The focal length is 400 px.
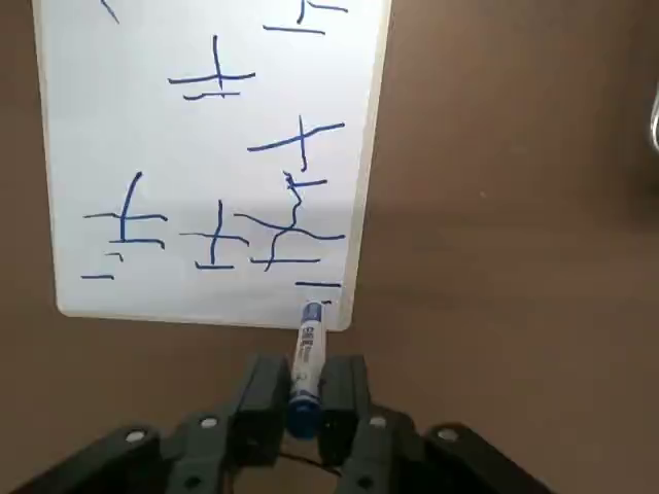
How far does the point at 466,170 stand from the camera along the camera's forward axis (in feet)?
0.984

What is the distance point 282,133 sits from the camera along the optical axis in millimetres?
280

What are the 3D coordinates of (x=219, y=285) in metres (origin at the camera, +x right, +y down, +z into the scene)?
(-0.086, 0.026, 0.305)

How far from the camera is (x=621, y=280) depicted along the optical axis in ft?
1.103

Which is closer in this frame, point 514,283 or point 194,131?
point 194,131

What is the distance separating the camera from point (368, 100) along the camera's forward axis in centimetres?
27.9

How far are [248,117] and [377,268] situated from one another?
0.146m

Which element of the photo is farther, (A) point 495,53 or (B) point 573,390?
(B) point 573,390

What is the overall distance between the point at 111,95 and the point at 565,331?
40.0 cm

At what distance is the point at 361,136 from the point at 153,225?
0.164 meters

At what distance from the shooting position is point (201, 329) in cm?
31.4

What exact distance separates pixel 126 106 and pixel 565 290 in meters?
0.367

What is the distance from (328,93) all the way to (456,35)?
0.319ft

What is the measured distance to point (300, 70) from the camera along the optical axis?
0.885ft

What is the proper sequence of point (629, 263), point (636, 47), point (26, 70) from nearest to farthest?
point (26, 70)
point (636, 47)
point (629, 263)

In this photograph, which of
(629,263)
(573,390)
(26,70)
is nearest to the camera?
(26,70)

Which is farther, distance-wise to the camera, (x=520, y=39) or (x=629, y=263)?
(x=629, y=263)

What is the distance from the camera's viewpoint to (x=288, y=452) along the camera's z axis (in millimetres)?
352

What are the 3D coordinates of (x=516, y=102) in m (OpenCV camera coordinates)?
(0.135, -0.109, 0.290)

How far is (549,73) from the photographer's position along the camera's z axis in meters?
0.286

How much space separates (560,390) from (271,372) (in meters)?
0.338

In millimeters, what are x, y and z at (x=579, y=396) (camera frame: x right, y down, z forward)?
(228, 135, 364)

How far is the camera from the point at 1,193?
10.79 inches
